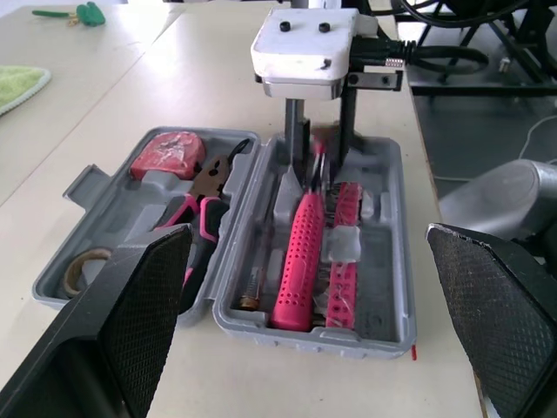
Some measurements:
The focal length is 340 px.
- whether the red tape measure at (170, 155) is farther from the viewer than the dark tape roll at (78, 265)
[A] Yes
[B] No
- A
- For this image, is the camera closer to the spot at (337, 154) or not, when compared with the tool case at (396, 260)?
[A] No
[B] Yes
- A
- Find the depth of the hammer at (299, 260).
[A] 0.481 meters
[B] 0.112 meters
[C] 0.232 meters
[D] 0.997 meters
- C
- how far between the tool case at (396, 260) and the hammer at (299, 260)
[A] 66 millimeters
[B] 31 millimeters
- A
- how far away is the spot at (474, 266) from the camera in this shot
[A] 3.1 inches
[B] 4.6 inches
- A
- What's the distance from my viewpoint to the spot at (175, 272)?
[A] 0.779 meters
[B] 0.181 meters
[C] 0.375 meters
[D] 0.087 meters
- D
